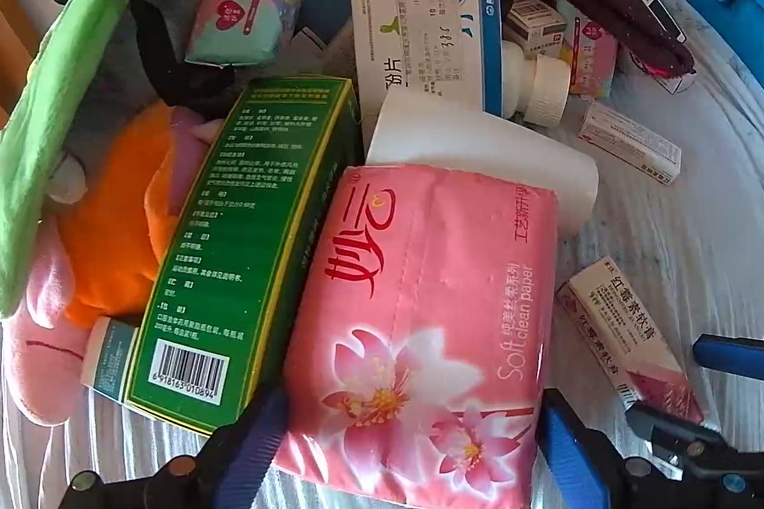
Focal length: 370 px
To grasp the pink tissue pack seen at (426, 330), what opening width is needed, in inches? Somewhere near 3.1 inches.
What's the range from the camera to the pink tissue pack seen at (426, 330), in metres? Depth: 0.109 metres.
